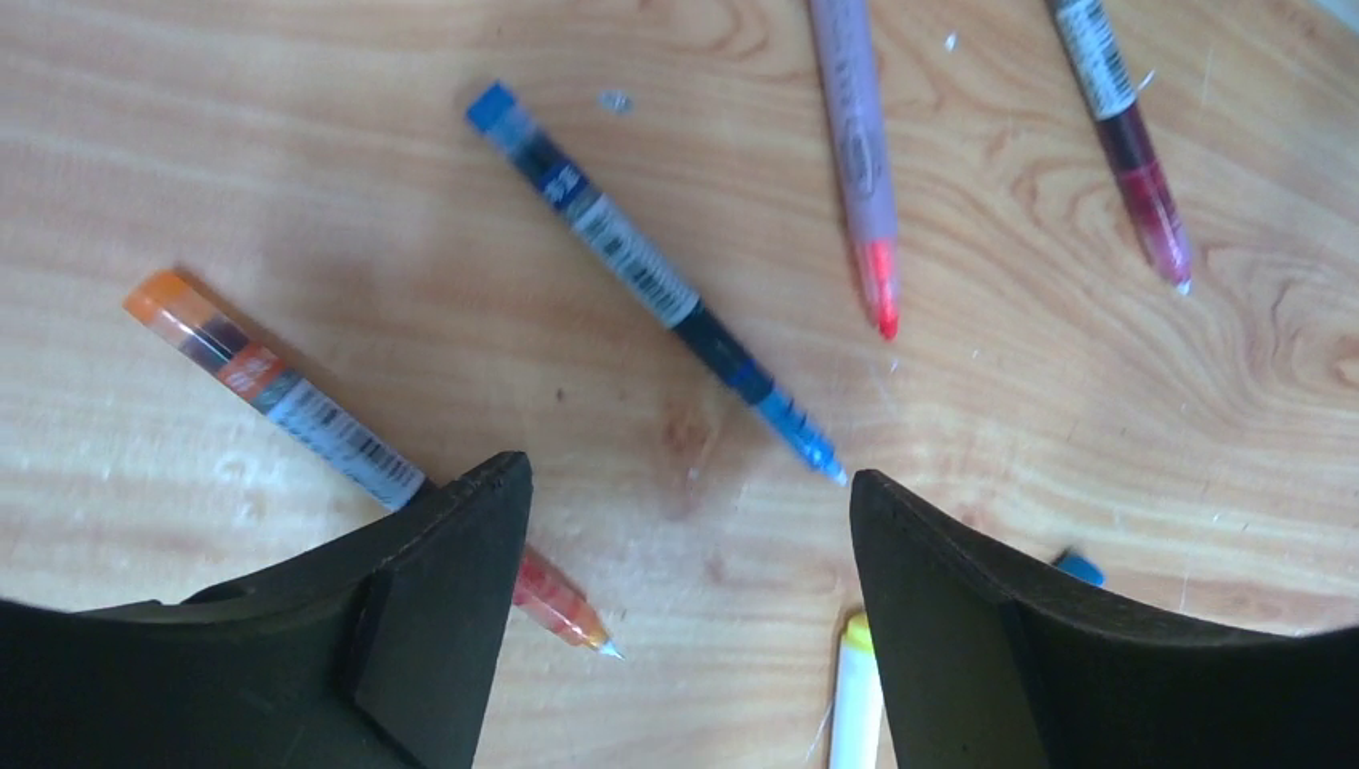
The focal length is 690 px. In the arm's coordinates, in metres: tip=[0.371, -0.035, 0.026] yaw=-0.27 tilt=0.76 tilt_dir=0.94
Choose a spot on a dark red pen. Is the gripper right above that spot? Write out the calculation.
Dark red pen: pixel (1101, 47)
Where the gripper would land: (668, 458)
Error right in the image ~ 0.103 m
Error up in the image ~ 0.099 m
Image right, in the arm's axes = (cos(yaw), sin(yaw)) = (cos(-0.27), sin(-0.27)) = (0.964, -0.267)
Image up, in the arm's axes = (-sin(yaw), cos(yaw)) = (0.267, 0.964)
Move = error right * image right + error up * image up = 0.103 * (0.964, -0.267) + 0.099 * (0.267, 0.964) = (0.126, 0.068) m
Goal = tip + move = (0.371, -0.035) + (0.126, 0.068) = (0.497, 0.033) m
Distance to move = sqrt(0.126**2 + 0.068**2) = 0.143 m
Lined up (within 0.02 m)? 0.143 >= 0.02, so no
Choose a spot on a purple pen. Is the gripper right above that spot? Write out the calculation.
Purple pen: pixel (837, 48)
Where the gripper would land: (668, 458)
Error right in the image ~ 0.032 m
Error up in the image ~ 0.091 m
Image right, in the arm's axes = (cos(yaw), sin(yaw)) = (cos(-0.27), sin(-0.27)) = (0.964, -0.267)
Image up, in the arm's axes = (-sin(yaw), cos(yaw)) = (0.267, 0.964)
Move = error right * image right + error up * image up = 0.032 * (0.964, -0.267) + 0.091 * (0.267, 0.964) = (0.055, 0.079) m
Goal = tip + move = (0.371, -0.035) + (0.055, 0.079) = (0.426, 0.044) m
Distance to move = sqrt(0.055**2 + 0.079**2) = 0.096 m
Lined up (within 0.02 m)? 0.096 >= 0.02, so no
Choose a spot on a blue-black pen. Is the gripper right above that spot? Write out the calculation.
Blue-black pen: pixel (497, 116)
Where the gripper would land: (668, 458)
Error right in the image ~ -0.037 m
Error up in the image ~ 0.072 m
Image right, in the arm's axes = (cos(yaw), sin(yaw)) = (cos(-0.27), sin(-0.27)) = (0.964, -0.267)
Image up, in the arm's axes = (-sin(yaw), cos(yaw)) = (0.267, 0.964)
Move = error right * image right + error up * image up = -0.037 * (0.964, -0.267) + 0.072 * (0.267, 0.964) = (-0.016, 0.079) m
Goal = tip + move = (0.371, -0.035) + (-0.016, 0.079) = (0.355, 0.044) m
Distance to move = sqrt((-0.016)**2 + 0.079**2) = 0.081 m
Lined up (within 0.02 m)? 0.081 >= 0.02, so no
